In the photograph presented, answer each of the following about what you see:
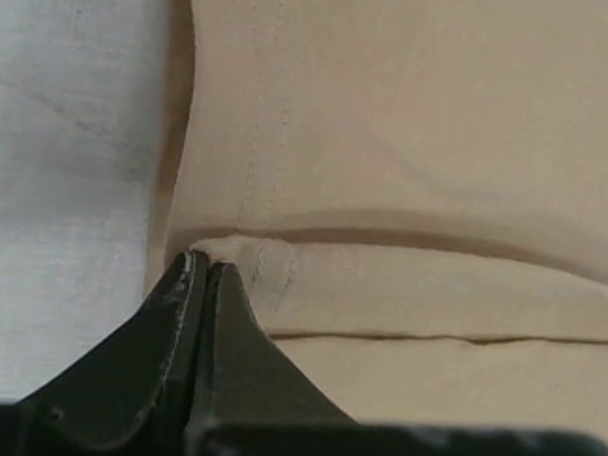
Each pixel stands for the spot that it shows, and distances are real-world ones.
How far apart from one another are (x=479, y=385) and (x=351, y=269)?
7.7cm

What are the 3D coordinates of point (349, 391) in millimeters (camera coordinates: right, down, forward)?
(14, 52, 241)

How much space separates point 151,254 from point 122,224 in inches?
0.46

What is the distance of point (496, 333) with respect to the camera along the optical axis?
0.250 m

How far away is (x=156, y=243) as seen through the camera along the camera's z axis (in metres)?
0.194

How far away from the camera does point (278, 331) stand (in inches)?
8.63

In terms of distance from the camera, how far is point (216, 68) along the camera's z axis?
0.177 m

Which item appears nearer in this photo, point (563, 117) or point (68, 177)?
point (68, 177)

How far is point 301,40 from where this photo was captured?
184 millimetres

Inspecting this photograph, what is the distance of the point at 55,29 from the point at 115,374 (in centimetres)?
10.7

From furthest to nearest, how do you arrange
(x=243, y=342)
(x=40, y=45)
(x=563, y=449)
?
(x=40, y=45)
(x=243, y=342)
(x=563, y=449)

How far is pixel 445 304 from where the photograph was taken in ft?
0.760

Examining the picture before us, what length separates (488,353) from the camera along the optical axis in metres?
0.255

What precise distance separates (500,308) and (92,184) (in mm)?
134

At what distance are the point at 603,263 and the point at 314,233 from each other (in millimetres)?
106

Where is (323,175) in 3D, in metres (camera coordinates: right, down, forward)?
(0.005, -0.014, 0.200)

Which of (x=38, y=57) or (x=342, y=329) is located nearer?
(x=38, y=57)

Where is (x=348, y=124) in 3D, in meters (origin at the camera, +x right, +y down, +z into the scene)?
(0.011, -0.027, 0.197)

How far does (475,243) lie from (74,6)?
0.135 m

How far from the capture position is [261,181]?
19.3 cm

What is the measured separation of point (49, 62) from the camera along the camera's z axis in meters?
0.167

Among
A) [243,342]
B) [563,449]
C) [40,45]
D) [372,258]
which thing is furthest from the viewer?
[372,258]

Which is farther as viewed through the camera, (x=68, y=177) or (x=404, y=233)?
(x=404, y=233)
